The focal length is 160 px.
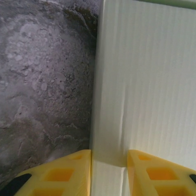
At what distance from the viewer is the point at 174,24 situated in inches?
3.30

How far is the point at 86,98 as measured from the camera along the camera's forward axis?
0.12 m

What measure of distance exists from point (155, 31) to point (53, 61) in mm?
57

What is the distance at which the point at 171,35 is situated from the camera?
0.276 feet

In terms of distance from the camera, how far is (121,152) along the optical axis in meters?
0.09

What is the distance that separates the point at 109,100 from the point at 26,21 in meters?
0.05

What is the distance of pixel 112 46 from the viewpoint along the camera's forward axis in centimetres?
8.0

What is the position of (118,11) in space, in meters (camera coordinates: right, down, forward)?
(0.010, -0.043, 0.079)

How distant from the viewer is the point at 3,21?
66mm

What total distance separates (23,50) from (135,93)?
5.8 cm

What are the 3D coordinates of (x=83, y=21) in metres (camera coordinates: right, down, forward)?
(-0.009, -0.051, 0.106)

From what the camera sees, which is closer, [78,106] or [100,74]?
[100,74]

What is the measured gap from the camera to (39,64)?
0.08 meters

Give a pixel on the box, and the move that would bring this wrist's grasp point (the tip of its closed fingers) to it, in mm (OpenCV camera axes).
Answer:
(171, 81), offset (34, -44, -5)

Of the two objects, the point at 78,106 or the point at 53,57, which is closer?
the point at 53,57

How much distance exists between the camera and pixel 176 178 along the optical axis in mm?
59

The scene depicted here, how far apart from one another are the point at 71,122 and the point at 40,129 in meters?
0.02
